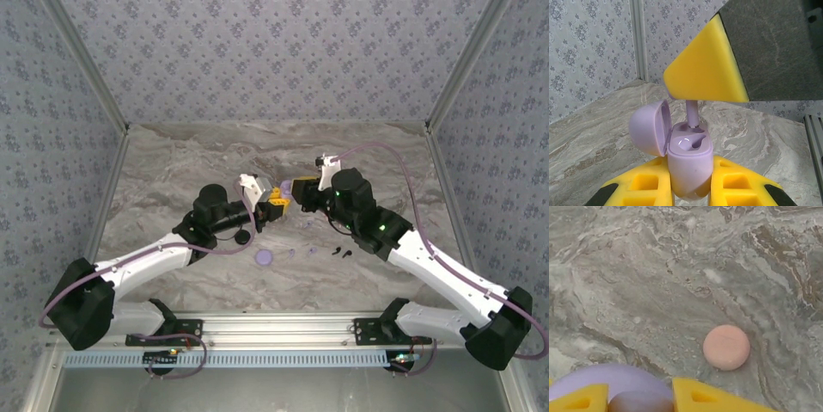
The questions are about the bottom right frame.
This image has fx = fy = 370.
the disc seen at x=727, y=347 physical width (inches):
2
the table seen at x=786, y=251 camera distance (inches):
18
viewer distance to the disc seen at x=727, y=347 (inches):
15
